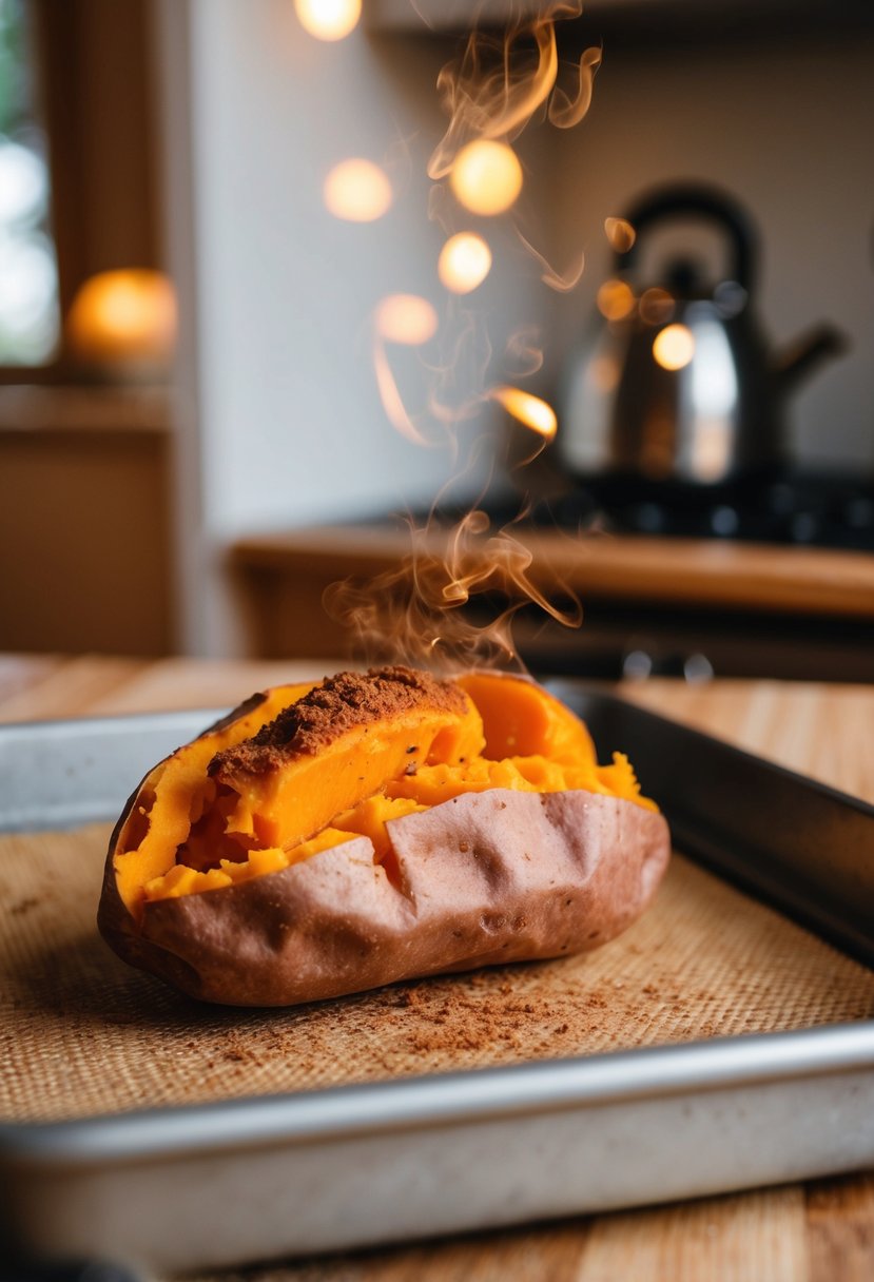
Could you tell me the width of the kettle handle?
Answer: That'd be about 0.10 m.
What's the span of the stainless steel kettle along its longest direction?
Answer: I'd say 0.23 m.
